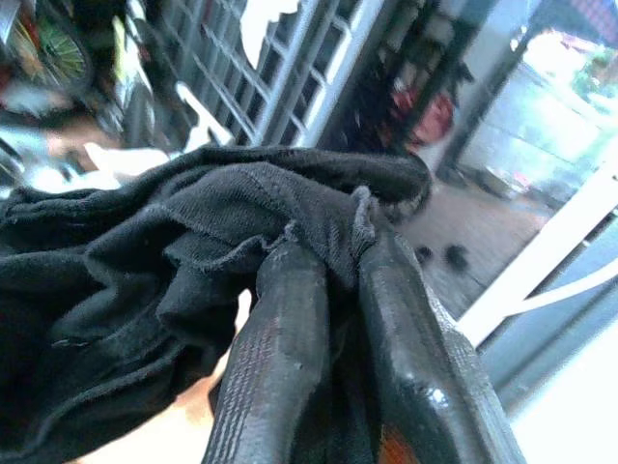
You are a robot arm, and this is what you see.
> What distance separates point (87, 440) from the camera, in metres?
Roughly 0.120 m
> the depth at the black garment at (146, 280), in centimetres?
Roughly 11.4 cm
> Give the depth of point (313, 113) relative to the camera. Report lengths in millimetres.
Roughly 1021 mm
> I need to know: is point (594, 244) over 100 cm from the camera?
Nope
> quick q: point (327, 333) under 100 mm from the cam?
Yep
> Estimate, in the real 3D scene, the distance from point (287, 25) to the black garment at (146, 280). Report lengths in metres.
Roughly 1.028 m
